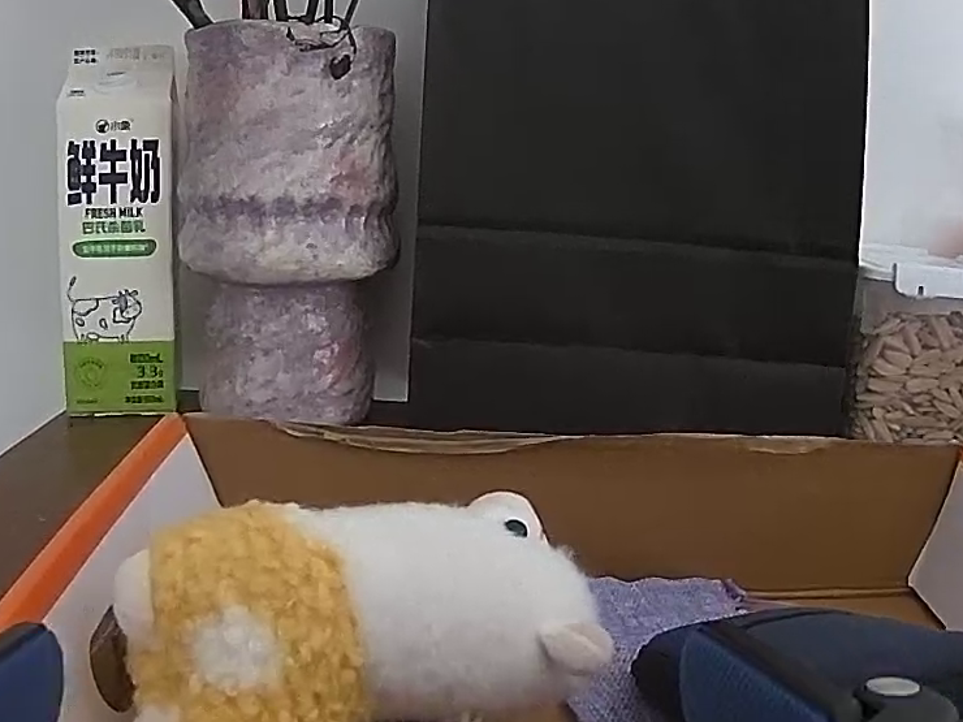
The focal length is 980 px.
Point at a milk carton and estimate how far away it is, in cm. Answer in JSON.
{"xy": [117, 93], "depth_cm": 56.1}
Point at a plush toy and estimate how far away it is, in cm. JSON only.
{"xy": [276, 632], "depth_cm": 21.1}
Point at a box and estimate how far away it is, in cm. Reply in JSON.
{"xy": [919, 532], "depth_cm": 36.4}
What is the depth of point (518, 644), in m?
0.222
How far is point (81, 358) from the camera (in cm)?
59.5
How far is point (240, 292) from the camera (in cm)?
56.7
